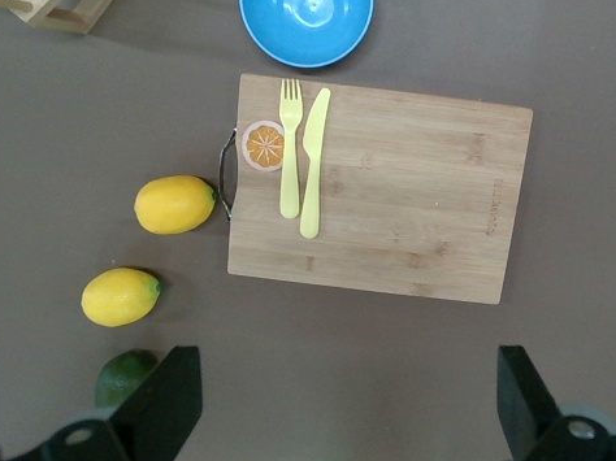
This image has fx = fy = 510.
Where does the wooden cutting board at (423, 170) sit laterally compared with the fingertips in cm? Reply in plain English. About 5.6 centimetres right.
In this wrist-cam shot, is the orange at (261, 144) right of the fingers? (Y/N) N
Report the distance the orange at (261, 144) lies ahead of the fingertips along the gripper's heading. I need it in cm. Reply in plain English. 40.8 centimetres along the approach axis.
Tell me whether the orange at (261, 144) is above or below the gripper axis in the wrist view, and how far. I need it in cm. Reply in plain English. Just 5.1 centimetres up.
